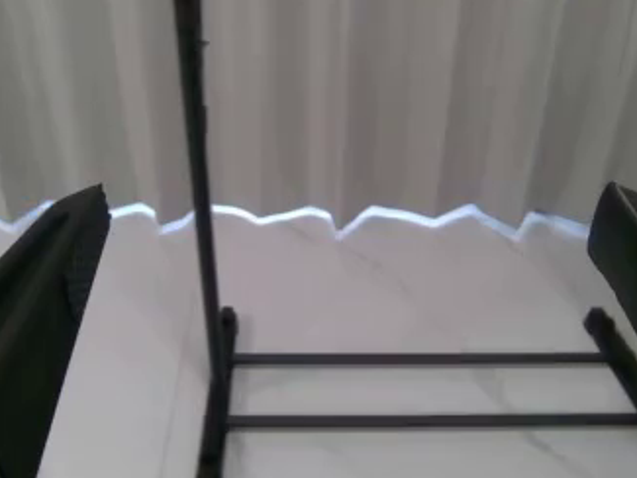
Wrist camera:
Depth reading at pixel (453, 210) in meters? Approximately 1.59 m.
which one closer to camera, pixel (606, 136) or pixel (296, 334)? Pixel (296, 334).
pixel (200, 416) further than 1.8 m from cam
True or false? False.
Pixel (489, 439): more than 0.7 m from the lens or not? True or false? True.
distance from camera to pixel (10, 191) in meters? Approximately 1.46 m.
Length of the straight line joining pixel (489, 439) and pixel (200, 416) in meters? Approximately 0.46 m.
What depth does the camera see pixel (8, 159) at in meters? Approximately 1.42 m.
